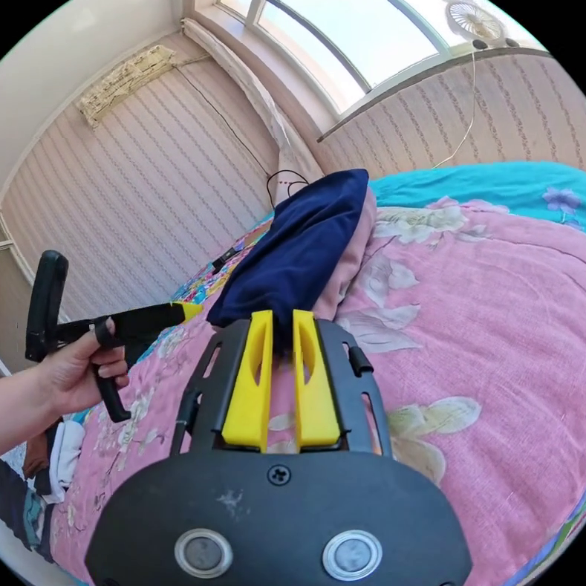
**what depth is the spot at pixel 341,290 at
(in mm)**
237 mm.

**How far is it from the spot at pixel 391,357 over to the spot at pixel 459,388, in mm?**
58 mm.

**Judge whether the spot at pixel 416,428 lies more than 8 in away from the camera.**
No.

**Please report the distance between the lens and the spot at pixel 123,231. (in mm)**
1365 mm.

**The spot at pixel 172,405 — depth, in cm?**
28.2 cm.

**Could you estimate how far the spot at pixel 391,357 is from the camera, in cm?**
14.8 cm.

